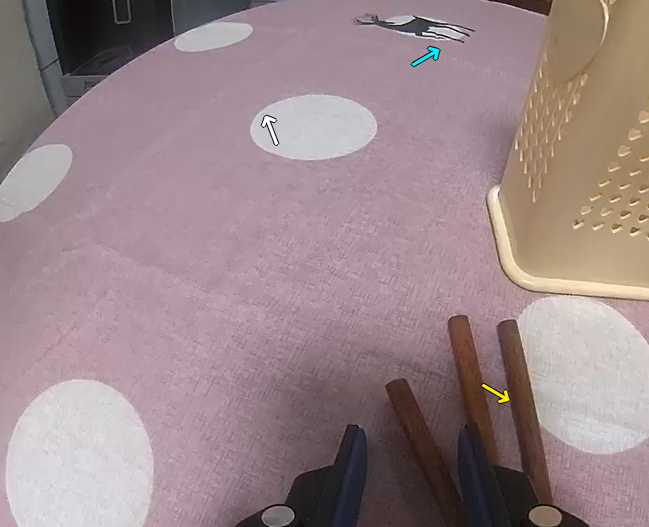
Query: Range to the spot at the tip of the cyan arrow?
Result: 31.1 centimetres
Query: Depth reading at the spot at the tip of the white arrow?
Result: 23.9 centimetres
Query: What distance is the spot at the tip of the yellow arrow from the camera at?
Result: 12.9 centimetres
